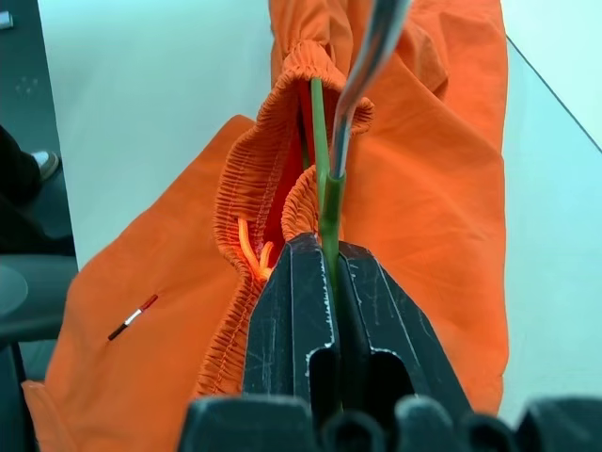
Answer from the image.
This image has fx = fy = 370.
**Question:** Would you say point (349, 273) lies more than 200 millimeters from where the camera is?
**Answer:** No.

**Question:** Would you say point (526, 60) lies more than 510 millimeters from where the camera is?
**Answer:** No.

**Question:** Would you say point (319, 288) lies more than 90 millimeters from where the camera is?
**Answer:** No.

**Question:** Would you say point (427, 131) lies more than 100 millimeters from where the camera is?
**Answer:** Yes.

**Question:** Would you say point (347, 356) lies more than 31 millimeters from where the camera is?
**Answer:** Yes.

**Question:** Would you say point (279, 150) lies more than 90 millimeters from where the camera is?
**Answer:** Yes.

